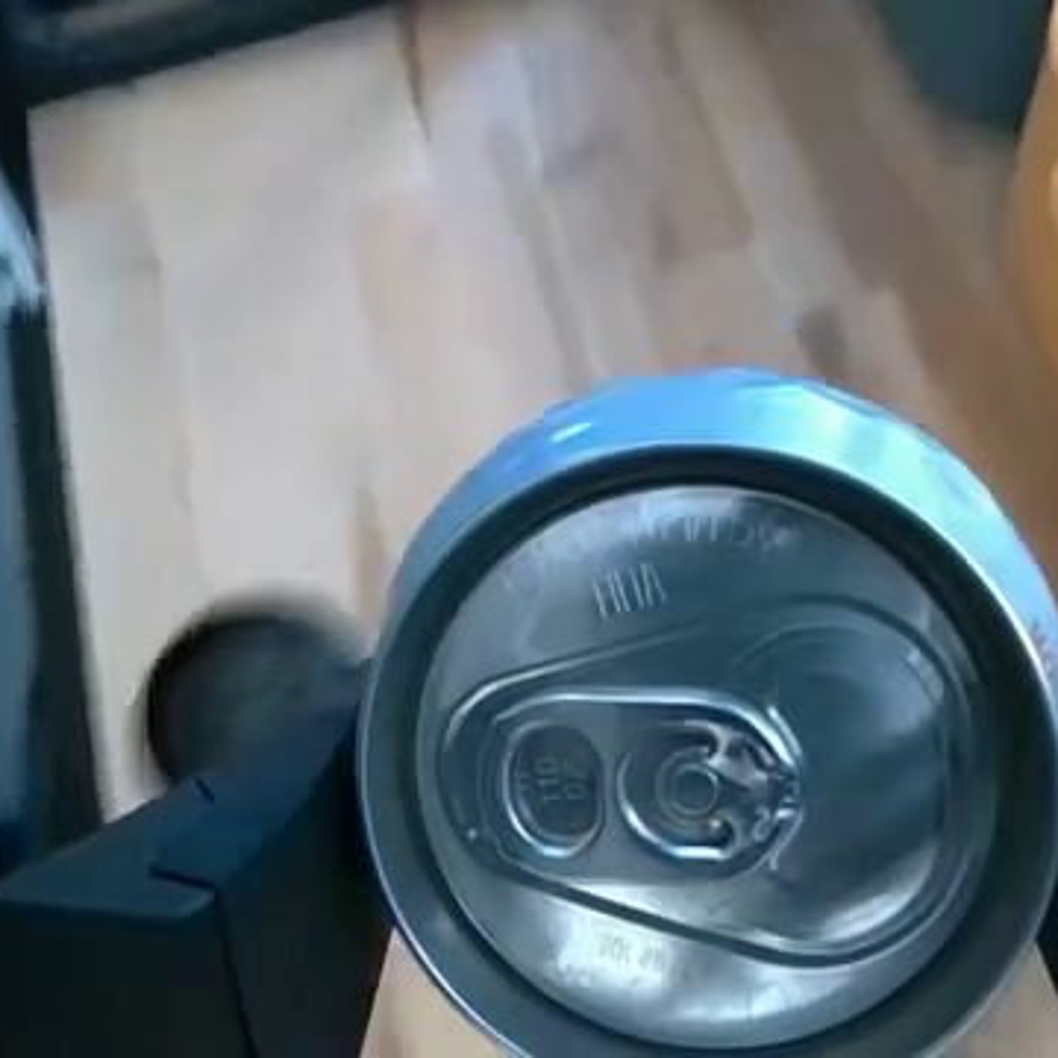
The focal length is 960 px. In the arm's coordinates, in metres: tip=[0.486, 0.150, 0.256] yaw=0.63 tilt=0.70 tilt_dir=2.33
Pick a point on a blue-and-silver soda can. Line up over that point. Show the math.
Blue-and-silver soda can: at (715, 771)
Spot straight below the gripper: (702, 691)
Error right in the image ~ 0.001 m
Error up in the image ~ -0.012 m
Image right, in the arm's axes = (cos(yaw), sin(yaw)) = (cos(0.63), sin(0.63)) = (0.808, 0.589)
Image up, in the arm's axes = (-sin(yaw), cos(yaw)) = (-0.589, 0.808)
Move = error right * image right + error up * image up = 0.001 * (0.808, 0.589) + (-0.012) * (-0.589, 0.808) = (0.008, -0.009) m
Goal = tip + move = (0.486, 0.150) + (0.008, -0.009) = (0.494, 0.141) m
Length of the move = sqrt(0.008**2 + (-0.009)**2) = 0.012 m
Lined up to begin with (within 0.02 m)? 0.012 < 0.02, so yes
